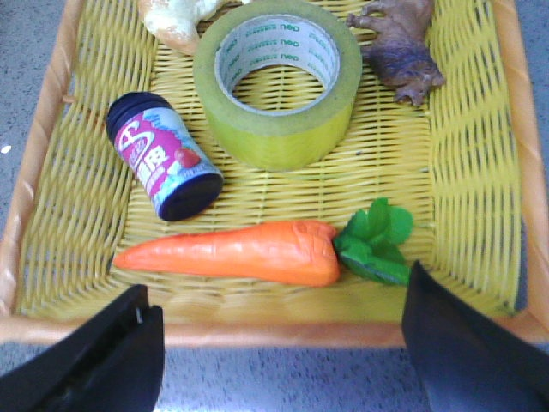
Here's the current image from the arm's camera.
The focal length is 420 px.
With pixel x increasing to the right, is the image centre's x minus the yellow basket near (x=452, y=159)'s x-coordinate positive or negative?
Negative.

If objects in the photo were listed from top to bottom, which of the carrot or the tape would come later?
The carrot.

